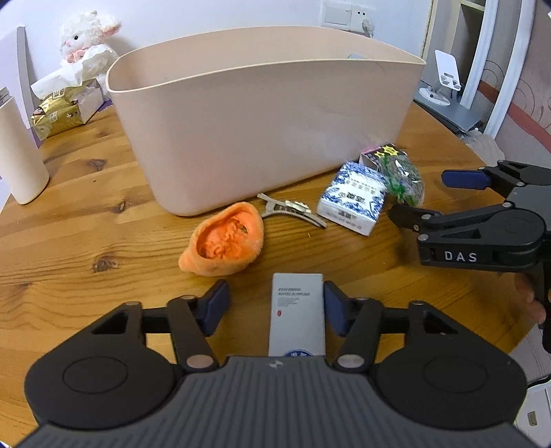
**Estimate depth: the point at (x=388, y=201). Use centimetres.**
22.1 cm

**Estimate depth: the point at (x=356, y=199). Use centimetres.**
19.1 cm

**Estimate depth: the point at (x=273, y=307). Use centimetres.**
14.3 cm

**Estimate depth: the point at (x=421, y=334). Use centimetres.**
6.7 cm

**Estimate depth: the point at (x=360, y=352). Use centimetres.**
6.4 cm

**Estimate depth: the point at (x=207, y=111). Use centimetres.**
13.1 cm

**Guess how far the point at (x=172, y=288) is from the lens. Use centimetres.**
16.5 cm

